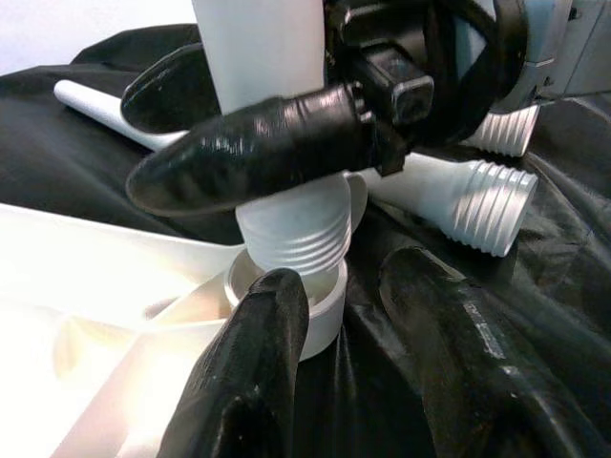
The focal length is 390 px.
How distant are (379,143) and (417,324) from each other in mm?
54

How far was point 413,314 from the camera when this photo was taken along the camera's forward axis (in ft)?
0.264

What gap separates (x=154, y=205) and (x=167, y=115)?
0.064 m

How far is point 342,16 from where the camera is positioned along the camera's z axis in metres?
0.104

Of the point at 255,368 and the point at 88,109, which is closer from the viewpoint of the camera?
the point at 255,368

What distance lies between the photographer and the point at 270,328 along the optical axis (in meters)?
0.070

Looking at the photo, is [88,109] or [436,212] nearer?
[436,212]

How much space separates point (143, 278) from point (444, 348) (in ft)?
0.607

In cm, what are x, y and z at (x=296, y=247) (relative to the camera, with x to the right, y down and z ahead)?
(-0.4, 0.7, 13.2)

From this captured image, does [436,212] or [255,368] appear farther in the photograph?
[436,212]

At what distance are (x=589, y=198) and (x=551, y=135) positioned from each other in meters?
0.089

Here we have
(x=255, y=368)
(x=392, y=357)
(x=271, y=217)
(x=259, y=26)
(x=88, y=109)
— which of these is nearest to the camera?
(x=255, y=368)

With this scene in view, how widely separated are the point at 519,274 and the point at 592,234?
64 millimetres

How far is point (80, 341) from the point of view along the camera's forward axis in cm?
18.7

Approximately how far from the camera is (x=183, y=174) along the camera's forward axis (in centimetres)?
9.8

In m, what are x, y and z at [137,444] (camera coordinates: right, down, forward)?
(-0.065, 0.082, 0.144)

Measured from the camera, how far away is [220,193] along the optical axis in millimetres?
101

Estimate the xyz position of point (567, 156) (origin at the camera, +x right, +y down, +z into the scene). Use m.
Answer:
(0.204, -0.056, 0.302)

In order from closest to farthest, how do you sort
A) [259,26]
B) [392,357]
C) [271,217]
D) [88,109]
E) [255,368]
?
1. [255,368]
2. [259,26]
3. [271,217]
4. [392,357]
5. [88,109]

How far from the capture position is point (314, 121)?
0.099 metres

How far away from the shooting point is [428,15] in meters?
0.112

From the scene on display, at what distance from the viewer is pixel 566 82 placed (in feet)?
0.429

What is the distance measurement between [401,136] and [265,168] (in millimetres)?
45
